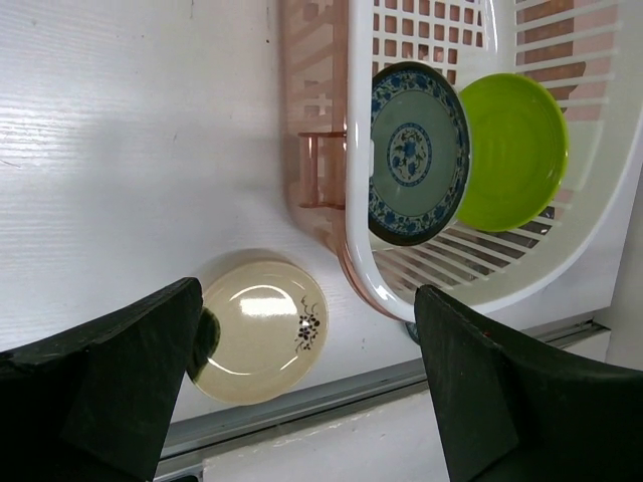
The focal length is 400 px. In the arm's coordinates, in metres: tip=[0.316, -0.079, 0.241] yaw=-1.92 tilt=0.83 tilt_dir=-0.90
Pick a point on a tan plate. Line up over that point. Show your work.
Tan plate: at (268, 308)
Where the gripper would land: (186, 215)
Gap right in the picture ≈ 0.075 m
Gap up in the picture ≈ -0.100 m
Picture right, in the arm's axes = (cos(yaw), sin(yaw)) = (cos(-1.92), sin(-1.92)) = (-0.342, -0.940)
Picture up, in the arm's axes = (-sin(yaw), cos(yaw)) = (0.940, -0.342)
Move = gap right * picture right + gap up * picture up = 0.075 * (-0.342, -0.940) + (-0.100) * (0.940, -0.342) = (-0.120, -0.036) m
Goal = tip + move = (0.316, -0.079) + (-0.120, -0.036) = (0.196, -0.115) m
Length of the move = sqrt((-0.120)^2 + (-0.036)^2) = 0.125 m
Lined up before moving (within 0.02 m)? 0.125 >= 0.02, so no
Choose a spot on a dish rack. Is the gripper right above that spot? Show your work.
Dish rack: at (575, 45)
Where the gripper would land: (186, 215)
Gap right in the picture ≈ 0.374 m
Gap up in the picture ≈ 0.166 m
Picture right, in the arm's axes = (cos(yaw), sin(yaw)) = (cos(-1.92), sin(-1.92)) = (-0.342, -0.940)
Picture up, in the arm's axes = (-sin(yaw), cos(yaw)) = (0.940, -0.342)
Move = gap right * picture right + gap up * picture up = 0.374 * (-0.342, -0.940) + 0.166 * (0.940, -0.342) = (0.028, -0.408) m
Goal = tip + move = (0.316, -0.079) + (0.028, -0.408) = (0.344, -0.487) m
Length of the move = sqrt(0.028^2 + (-0.408)^2) = 0.409 m
Lined up (within 0.02 m)? 0.409 >= 0.02, so no
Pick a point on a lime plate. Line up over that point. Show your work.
Lime plate: at (516, 121)
Where the gripper would land: (186, 215)
Gap right in the picture ≈ 0.283 m
Gap up in the picture ≈ 0.086 m
Picture right, in the arm's axes = (cos(yaw), sin(yaw)) = (cos(-1.92), sin(-1.92)) = (-0.342, -0.940)
Picture up, in the arm's axes = (-sin(yaw), cos(yaw)) = (0.940, -0.342)
Move = gap right * picture right + gap up * picture up = 0.283 * (-0.342, -0.940) + 0.086 * (0.940, -0.342) = (-0.016, -0.295) m
Goal = tip + move = (0.316, -0.079) + (-0.016, -0.295) = (0.300, -0.374) m
Length of the move = sqrt((-0.016)^2 + (-0.295)^2) = 0.295 m
Lined up before moving (within 0.02 m)? 0.295 >= 0.02, so no
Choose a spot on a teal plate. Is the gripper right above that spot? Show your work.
Teal plate: at (418, 119)
Where the gripper would land: (186, 215)
Gap right in the picture ≈ 0.160 m
Gap up in the picture ≈ 0.080 m
Picture right, in the arm's axes = (cos(yaw), sin(yaw)) = (cos(-1.92), sin(-1.92)) = (-0.342, -0.940)
Picture up, in the arm's axes = (-sin(yaw), cos(yaw)) = (0.940, -0.342)
Move = gap right * picture right + gap up * picture up = 0.160 * (-0.342, -0.940) + 0.080 * (0.940, -0.342) = (0.020, -0.178) m
Goal = tip + move = (0.316, -0.079) + (0.020, -0.178) = (0.336, -0.257) m
Length of the move = sqrt(0.020^2 + (-0.178)^2) = 0.179 m
Lined up (within 0.02 m)? 0.179 >= 0.02, so no
